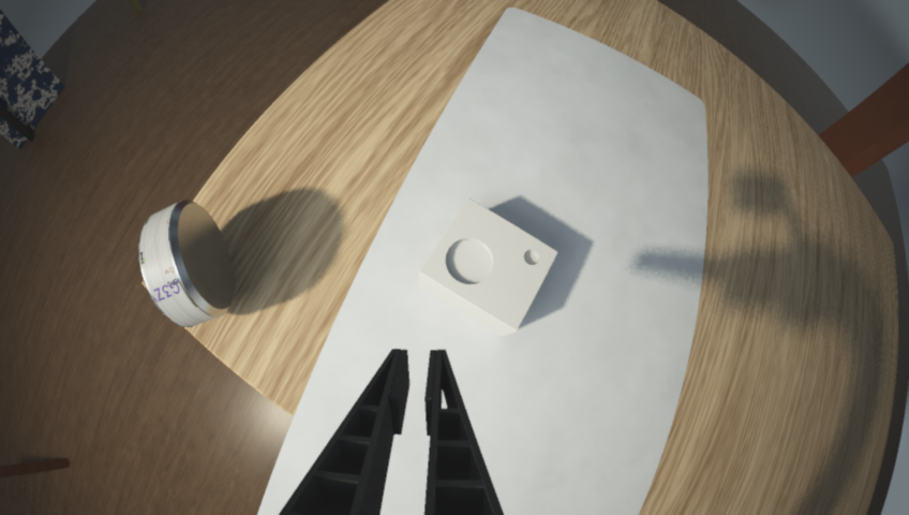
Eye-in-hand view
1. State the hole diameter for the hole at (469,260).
Approximately 31 millimetres
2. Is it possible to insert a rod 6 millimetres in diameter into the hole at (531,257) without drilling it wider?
Yes
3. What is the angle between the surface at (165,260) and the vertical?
Approximately 73°
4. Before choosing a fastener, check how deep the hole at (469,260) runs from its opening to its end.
Approximately 5 millimetres
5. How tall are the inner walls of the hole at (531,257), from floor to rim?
Approximately 5 millimetres
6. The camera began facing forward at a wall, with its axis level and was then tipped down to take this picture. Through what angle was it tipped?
Approximately 72°
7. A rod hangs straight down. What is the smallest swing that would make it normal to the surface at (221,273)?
Approximately 90°
